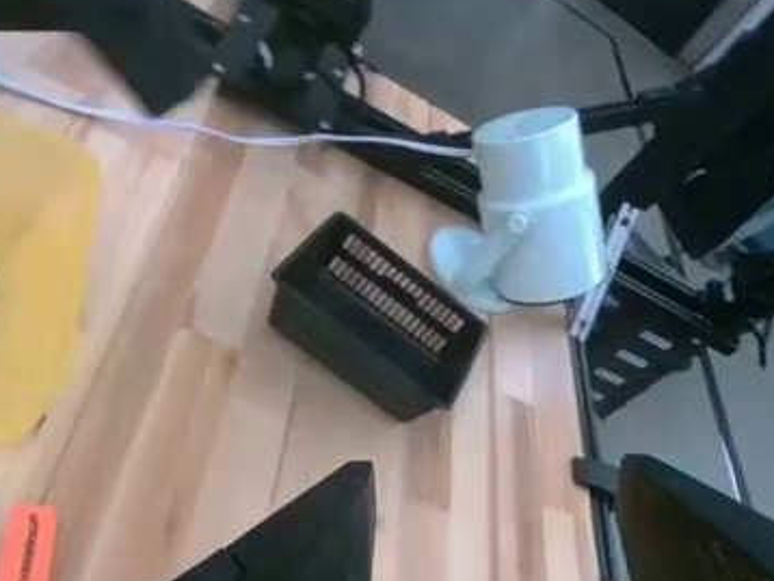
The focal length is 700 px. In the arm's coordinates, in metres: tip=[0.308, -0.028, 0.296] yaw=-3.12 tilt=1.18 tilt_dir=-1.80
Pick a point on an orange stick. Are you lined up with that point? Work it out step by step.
Orange stick: pixel (31, 528)
Spot straight below the gripper: below the image
Error right in the image ≈ -0.076 m
Error up in the image ≈ 0.119 m
Image right, in the arm's axes = (cos(yaw), sin(yaw)) = (cos(-3.12), sin(-3.12)) = (-1.000, -0.022)
Image up, in the arm's axes = (-sin(yaw), cos(yaw)) = (0.022, -1.000)
Move = error right * image right + error up * image up = -0.076 * (-1.000, -0.022) + 0.119 * (0.022, -1.000) = (0.079, -0.117) m
Goal = tip + move = (0.308, -0.028) + (0.079, -0.117) = (0.387, -0.145) m
Distance to move = sqrt(0.079^2 + (-0.117)^2) = 0.141 m
Lined up (within 0.02 m)? 0.141 >= 0.02, so no
